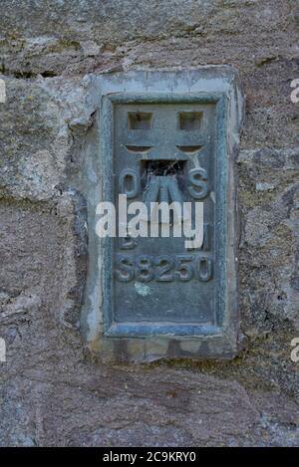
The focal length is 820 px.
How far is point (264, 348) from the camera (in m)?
0.596
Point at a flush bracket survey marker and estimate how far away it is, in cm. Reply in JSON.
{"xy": [180, 170], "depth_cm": 59.8}
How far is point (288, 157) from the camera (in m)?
0.589
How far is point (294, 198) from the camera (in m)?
0.590
